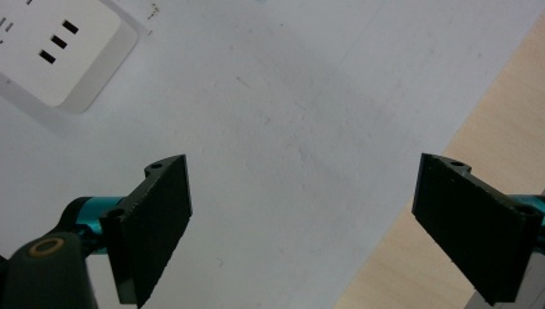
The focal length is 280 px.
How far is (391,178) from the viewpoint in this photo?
0.815ft

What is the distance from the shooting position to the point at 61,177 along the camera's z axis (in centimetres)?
23.4

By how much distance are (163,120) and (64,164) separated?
0.298 ft

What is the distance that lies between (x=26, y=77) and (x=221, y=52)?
146 mm

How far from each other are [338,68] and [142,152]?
185mm

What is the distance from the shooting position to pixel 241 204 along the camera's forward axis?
0.242 meters

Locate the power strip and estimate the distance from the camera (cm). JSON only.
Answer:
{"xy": [54, 49], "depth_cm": 20.6}

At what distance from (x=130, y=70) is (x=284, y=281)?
22.5 cm

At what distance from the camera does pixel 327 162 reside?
24.5 centimetres

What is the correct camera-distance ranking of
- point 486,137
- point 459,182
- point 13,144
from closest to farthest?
point 459,182 → point 13,144 → point 486,137

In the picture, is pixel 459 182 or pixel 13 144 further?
pixel 13 144

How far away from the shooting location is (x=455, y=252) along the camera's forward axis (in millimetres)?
82

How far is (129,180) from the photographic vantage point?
0.237 meters

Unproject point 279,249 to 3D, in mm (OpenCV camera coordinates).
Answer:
(7, 83, 243)

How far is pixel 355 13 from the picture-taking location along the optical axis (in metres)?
0.247

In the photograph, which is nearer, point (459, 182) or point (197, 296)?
point (459, 182)

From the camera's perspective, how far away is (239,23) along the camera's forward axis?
0.242m

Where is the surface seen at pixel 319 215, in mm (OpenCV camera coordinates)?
(41, 54, 245)
